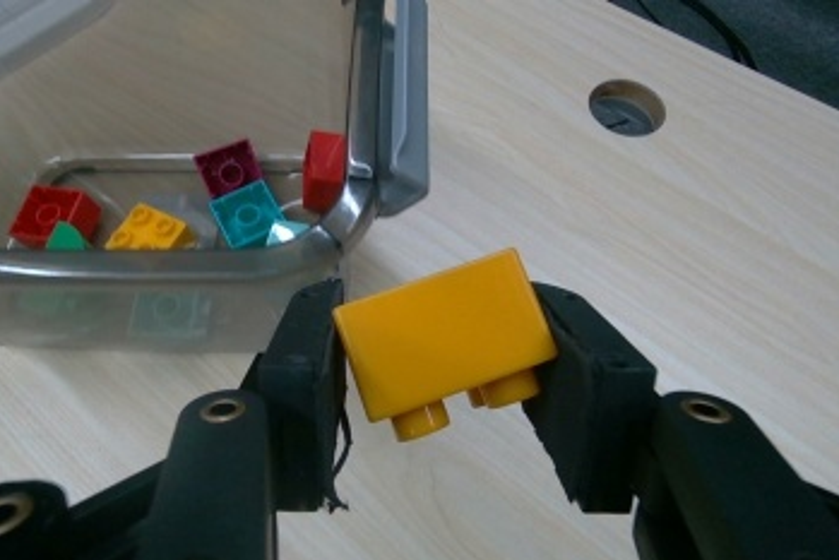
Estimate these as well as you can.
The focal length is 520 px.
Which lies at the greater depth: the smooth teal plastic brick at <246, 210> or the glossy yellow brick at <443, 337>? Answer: I think the smooth teal plastic brick.
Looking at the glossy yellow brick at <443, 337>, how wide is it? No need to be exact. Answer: 2 centimeters wide.
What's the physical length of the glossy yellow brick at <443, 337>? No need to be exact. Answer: It comes to about 3 centimeters.
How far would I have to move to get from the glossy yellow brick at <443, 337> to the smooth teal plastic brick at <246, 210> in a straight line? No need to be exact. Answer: I get 22 centimeters.
